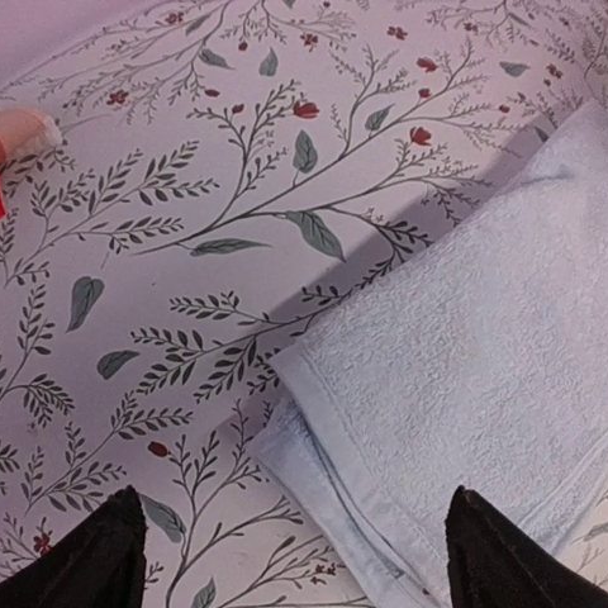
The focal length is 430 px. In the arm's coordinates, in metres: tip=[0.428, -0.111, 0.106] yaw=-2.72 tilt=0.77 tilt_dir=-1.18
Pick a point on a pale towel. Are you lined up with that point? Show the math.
Pale towel: pixel (497, 366)
Where the gripper would land if lowered vertically: (290, 485)
Error right in the picture ≈ 0.099 m
Error up in the picture ≈ 0.049 m
Picture right, in the arm's axes = (cos(yaw), sin(yaw)) = (cos(-2.72), sin(-2.72)) = (-0.912, -0.409)
Picture up, in the arm's axes = (-sin(yaw), cos(yaw)) = (0.409, -0.912)
Move = error right × picture right + error up × picture up = 0.099 × (-0.912, -0.409) + 0.049 × (0.409, -0.912) = (-0.070, -0.085) m
Target = tip + move = (0.428, -0.111) + (-0.070, -0.085) = (0.358, -0.196) m
Distance to move = √((-0.070)² + (-0.085)²) = 0.110 m
Lined up (within 0.02 m)? 0.110 ≥ 0.02, so no
